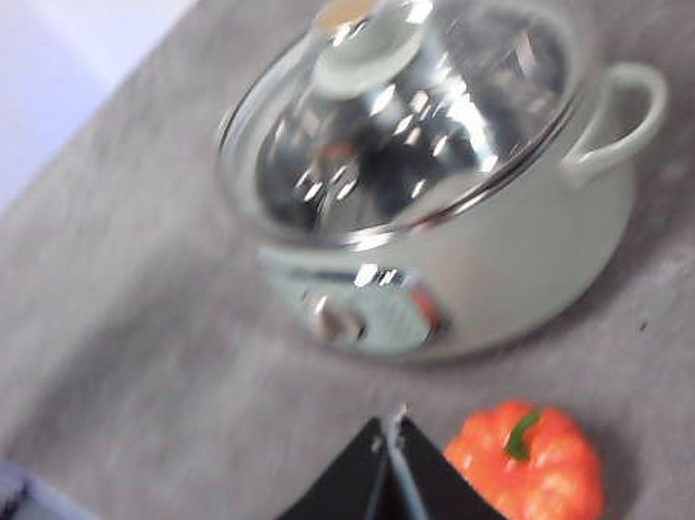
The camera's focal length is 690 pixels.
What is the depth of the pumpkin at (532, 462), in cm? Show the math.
Actual size ~ 7.9 cm
Edge pixels: (472, 414), (600, 516)
Size in pixels = sqrt((600 - 472)**2 + (516 - 414)**2) = 164 px
Depth = focal length * actual size / size in pixels = 690 * 7.9 / 164 = 33.2 cm
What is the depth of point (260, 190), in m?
0.444
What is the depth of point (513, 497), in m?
0.330
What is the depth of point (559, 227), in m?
0.369
